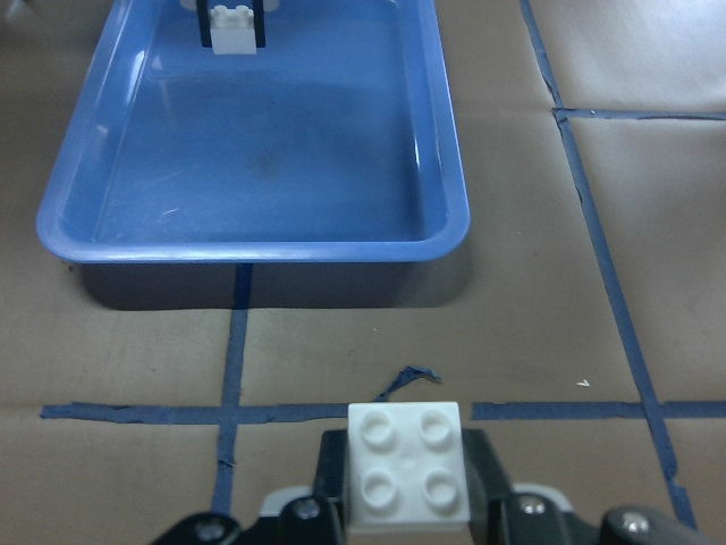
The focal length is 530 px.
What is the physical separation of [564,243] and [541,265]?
0.026m

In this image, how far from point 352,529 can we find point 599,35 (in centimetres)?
49.9

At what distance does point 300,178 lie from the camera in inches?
14.92

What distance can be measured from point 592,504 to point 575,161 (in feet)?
0.799

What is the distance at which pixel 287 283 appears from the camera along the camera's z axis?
1.094ft

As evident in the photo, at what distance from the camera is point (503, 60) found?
0.459 meters

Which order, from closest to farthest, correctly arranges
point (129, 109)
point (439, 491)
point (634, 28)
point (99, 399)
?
point (439, 491), point (99, 399), point (129, 109), point (634, 28)

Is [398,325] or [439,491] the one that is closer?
[439,491]

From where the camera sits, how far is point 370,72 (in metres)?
0.443

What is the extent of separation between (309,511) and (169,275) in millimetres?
253

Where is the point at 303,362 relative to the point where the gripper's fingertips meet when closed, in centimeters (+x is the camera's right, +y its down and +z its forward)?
(-4.8, -0.5, 14.7)

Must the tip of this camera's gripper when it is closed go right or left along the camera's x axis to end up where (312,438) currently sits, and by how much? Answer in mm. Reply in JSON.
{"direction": "left", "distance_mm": 40}

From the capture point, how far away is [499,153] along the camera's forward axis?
0.401 metres

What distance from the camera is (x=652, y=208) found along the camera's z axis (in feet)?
1.237

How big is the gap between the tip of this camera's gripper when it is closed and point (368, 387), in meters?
0.141

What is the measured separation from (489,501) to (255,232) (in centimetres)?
26.7

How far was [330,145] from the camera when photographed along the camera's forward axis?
39.7 centimetres

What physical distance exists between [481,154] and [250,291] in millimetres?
201

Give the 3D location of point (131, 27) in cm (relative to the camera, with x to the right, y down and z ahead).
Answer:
(-19.1, -19.9, 42.8)

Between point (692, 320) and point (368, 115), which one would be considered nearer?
point (692, 320)

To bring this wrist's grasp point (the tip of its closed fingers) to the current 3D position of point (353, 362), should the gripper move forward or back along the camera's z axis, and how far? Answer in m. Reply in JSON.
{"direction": "forward", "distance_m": 0.148}

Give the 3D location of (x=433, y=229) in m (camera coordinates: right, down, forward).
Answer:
(0.045, -0.028, 0.346)

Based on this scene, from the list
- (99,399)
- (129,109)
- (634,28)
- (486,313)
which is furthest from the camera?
(634,28)

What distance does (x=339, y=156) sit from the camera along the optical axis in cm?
39.2

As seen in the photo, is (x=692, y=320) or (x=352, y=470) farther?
(x=692, y=320)

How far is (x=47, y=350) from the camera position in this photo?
1.002 ft

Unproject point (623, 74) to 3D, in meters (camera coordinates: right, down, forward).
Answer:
(0.223, -0.172, 0.456)
